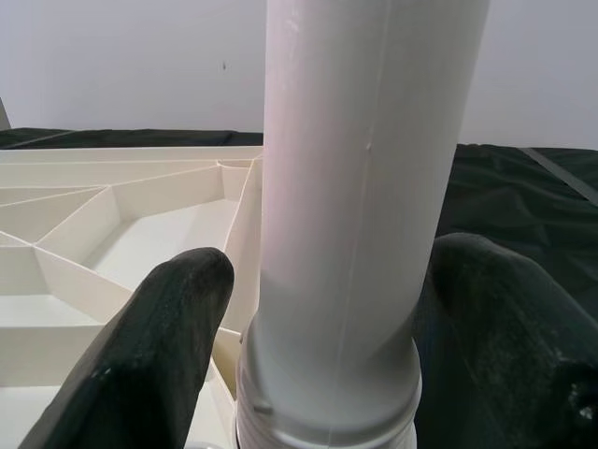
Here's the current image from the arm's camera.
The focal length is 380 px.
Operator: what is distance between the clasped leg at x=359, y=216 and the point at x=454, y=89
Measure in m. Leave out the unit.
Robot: 0.026
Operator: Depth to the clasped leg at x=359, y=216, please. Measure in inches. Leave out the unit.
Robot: 2.6
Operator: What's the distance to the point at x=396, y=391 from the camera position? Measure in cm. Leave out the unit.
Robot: 8.3
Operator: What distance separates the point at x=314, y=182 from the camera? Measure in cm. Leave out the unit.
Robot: 6.5
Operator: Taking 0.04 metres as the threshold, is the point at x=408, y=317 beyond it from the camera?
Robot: yep
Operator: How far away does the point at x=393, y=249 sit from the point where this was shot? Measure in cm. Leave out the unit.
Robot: 6.9
